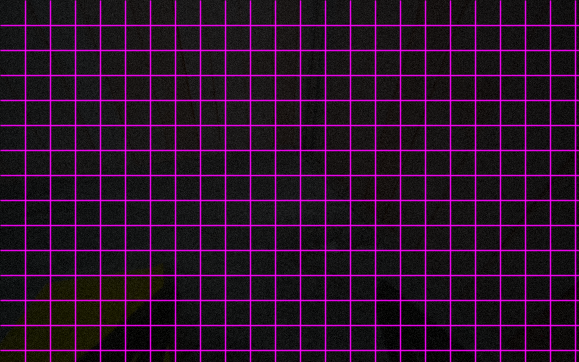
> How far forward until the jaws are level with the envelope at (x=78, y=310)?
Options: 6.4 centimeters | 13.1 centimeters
6.4 centimeters
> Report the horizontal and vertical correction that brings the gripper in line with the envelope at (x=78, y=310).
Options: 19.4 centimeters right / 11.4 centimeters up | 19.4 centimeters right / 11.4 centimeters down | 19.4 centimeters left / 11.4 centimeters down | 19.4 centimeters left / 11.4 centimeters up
19.4 centimeters left / 11.4 centimeters down
